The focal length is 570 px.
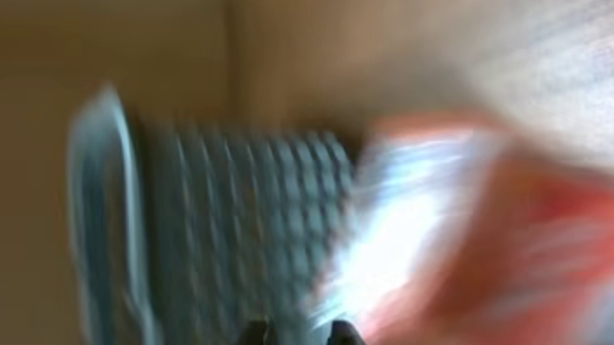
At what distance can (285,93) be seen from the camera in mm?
776

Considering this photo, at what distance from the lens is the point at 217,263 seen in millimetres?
480

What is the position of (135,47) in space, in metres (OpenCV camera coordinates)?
(-0.269, -0.196, 0.871)

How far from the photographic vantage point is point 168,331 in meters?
0.442

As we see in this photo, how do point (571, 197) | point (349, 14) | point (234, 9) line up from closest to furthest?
point (571, 197) → point (349, 14) → point (234, 9)

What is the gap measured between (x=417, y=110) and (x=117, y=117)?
0.281 m

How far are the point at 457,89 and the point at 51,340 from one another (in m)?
0.645

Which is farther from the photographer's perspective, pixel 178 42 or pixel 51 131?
pixel 178 42

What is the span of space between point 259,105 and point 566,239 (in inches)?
20.27

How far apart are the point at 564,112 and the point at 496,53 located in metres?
0.080

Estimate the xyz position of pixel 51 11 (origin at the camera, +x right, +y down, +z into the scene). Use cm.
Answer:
(-37.9, -23.9, 81.7)

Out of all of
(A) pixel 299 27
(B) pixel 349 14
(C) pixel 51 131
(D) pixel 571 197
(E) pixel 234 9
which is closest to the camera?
(D) pixel 571 197

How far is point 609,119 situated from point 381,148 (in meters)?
0.251

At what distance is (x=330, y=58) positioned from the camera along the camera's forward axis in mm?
675

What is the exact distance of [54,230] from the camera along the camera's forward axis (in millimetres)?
802

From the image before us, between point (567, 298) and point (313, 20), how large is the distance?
43.6cm

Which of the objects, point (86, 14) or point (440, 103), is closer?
point (440, 103)

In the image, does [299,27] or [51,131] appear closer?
[299,27]

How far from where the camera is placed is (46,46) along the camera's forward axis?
812 millimetres

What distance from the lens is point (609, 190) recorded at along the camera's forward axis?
1.311 ft

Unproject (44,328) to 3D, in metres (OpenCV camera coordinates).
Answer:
(-0.363, 0.215, 0.789)

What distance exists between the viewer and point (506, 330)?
48.2 cm

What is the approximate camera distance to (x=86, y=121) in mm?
521
